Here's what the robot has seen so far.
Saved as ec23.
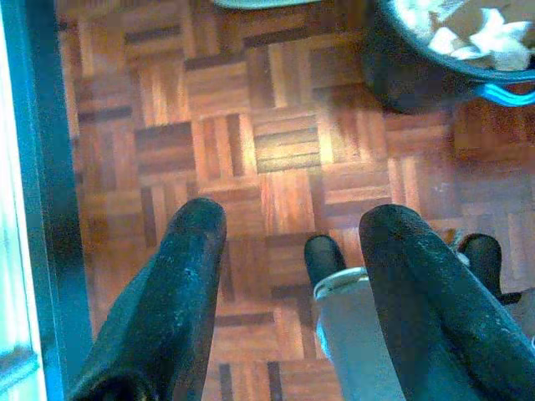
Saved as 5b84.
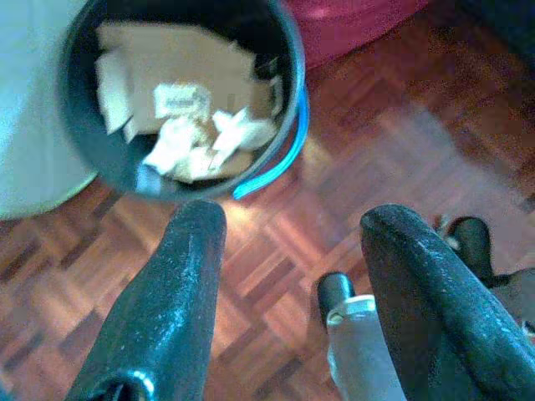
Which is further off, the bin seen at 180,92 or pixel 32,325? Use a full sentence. Between the bin seen at 180,92 and pixel 32,325, the greater distance from the camera belongs to pixel 32,325.
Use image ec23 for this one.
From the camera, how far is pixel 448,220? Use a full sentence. The distance between the lens and pixel 448,220 is 0.639 m.
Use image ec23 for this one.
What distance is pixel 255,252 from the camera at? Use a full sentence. Pixel 255,252 appears at a camera distance of 0.672 m.
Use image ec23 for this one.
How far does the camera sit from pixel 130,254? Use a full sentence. From the lens, pixel 130,254 is about 0.691 m away.
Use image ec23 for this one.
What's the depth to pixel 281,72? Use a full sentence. Pixel 281,72 sits 0.668 m from the camera.
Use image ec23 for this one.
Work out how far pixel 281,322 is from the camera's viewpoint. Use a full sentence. Relative to the camera, pixel 281,322 sits at a depth of 0.664 m.
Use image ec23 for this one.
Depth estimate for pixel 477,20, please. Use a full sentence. The distance between the lens and pixel 477,20 is 0.453 m.
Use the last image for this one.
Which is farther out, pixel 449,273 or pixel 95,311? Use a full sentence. Comparing pixel 449,273 with pixel 95,311, the object at greater depth is pixel 95,311.
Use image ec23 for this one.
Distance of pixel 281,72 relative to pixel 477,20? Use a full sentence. From pixel 477,20 to pixel 281,72 it is 0.337 m.
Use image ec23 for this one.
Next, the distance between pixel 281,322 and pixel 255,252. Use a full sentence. Measured point to point, pixel 281,322 and pixel 255,252 are 0.146 m apart.
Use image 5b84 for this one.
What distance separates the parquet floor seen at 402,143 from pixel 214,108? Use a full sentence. Between the parquet floor seen at 402,143 and pixel 214,108, the distance is 0.366 m.
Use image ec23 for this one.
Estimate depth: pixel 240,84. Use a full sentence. Relative to the camera, pixel 240,84 sits at a depth of 0.676 m.
